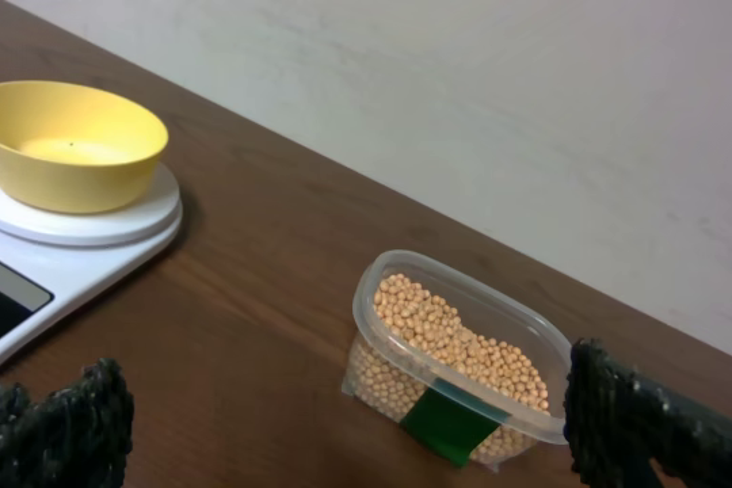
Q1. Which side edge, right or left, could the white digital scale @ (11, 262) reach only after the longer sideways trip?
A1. right

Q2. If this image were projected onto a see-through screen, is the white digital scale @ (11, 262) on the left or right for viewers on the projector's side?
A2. left

